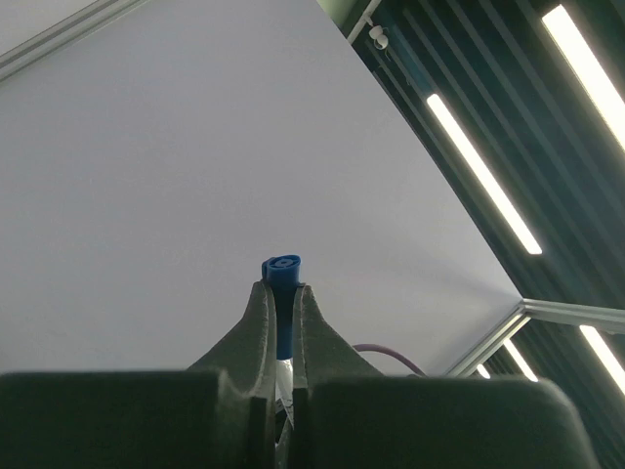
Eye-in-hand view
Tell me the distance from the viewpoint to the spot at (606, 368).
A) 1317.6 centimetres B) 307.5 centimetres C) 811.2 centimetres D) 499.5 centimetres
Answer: B) 307.5 centimetres
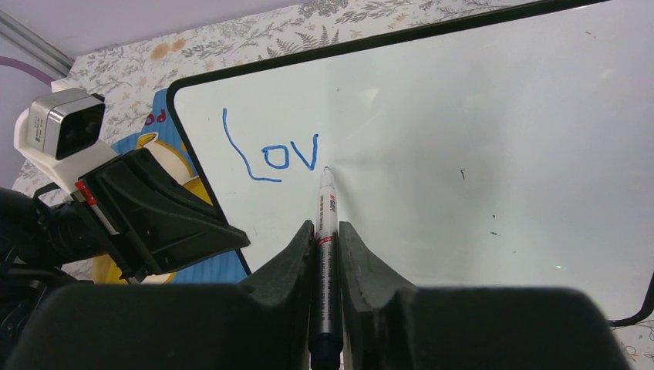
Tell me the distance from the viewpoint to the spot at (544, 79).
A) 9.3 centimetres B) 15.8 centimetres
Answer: B) 15.8 centimetres
